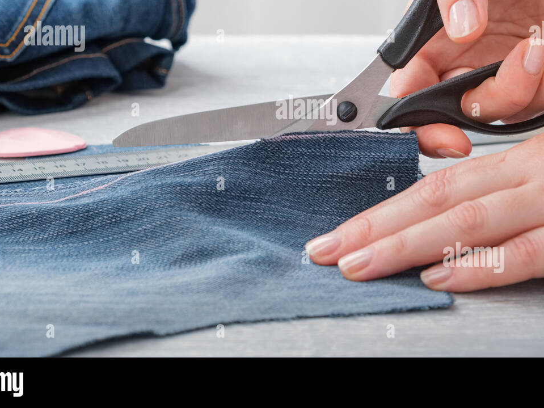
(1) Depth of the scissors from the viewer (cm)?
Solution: 43.6 centimetres
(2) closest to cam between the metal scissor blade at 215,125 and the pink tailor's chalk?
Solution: The metal scissor blade
